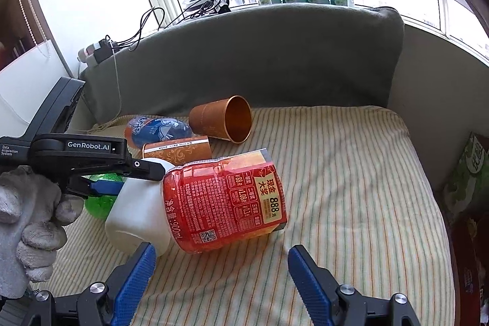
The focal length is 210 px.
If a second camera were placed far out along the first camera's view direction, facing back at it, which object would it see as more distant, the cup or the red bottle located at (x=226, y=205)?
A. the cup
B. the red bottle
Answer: B
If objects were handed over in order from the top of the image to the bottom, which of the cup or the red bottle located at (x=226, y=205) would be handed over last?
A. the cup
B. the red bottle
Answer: B
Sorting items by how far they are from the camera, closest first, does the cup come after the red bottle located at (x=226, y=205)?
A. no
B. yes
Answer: B
